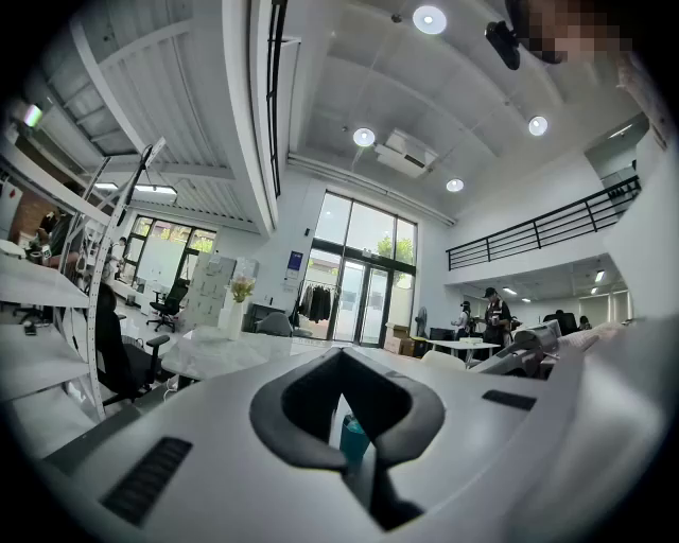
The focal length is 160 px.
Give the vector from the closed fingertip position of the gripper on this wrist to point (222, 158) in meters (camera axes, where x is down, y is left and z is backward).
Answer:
(-1.658, 1.661, -1.597)

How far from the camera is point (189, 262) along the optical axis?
3.341 meters

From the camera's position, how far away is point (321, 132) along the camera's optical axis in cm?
375.8

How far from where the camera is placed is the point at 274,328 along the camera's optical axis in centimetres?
198.0

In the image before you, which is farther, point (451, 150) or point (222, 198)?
point (451, 150)

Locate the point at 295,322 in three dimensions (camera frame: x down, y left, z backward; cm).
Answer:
(119.7, 99.4, -353.9)

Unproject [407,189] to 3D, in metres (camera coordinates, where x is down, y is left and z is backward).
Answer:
(-2.796, -2.360, -4.889)

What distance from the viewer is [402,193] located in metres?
4.569

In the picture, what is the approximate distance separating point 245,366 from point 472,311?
7.475m

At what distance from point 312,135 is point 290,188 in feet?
5.934

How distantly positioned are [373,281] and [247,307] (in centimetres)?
332.1

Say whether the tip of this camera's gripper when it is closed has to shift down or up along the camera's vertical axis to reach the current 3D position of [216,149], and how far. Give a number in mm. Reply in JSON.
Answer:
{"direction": "up", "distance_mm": 1700}

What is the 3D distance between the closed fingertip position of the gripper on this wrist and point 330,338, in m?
4.211

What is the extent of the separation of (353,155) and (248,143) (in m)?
4.049

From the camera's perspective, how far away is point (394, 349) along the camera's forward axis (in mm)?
3744

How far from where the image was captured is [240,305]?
0.782 metres

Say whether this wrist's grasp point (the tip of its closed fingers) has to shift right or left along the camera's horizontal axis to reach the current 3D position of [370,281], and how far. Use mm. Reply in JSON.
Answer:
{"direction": "right", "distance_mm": 916}

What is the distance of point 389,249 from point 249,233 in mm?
4046

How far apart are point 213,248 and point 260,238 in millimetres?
1188

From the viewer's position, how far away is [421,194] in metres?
5.040

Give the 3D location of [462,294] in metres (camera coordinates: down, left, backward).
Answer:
(0.878, -4.652, -5.168)

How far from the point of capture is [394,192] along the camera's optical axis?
4543mm

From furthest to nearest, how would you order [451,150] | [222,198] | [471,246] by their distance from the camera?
[471,246] → [451,150] → [222,198]

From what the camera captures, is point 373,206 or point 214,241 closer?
point 214,241

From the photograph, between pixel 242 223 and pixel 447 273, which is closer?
pixel 242 223

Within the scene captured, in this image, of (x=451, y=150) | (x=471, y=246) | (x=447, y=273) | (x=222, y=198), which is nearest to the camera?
(x=222, y=198)

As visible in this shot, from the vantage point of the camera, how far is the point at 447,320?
4.714 m
